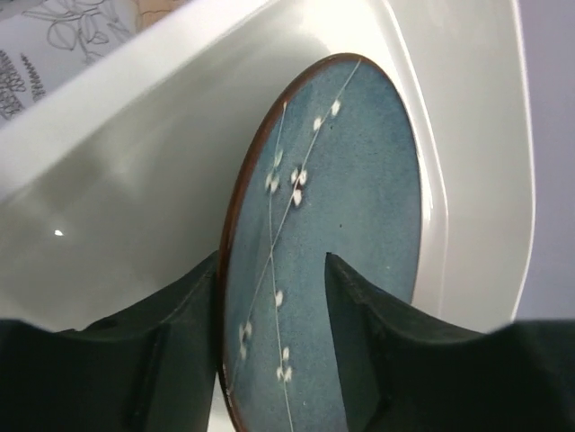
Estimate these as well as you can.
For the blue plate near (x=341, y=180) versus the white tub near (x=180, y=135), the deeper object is the blue plate.
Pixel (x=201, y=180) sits 16.2 cm from the camera.
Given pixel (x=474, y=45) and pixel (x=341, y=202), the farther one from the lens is pixel (x=474, y=45).
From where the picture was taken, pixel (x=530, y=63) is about 24.2 cm away.
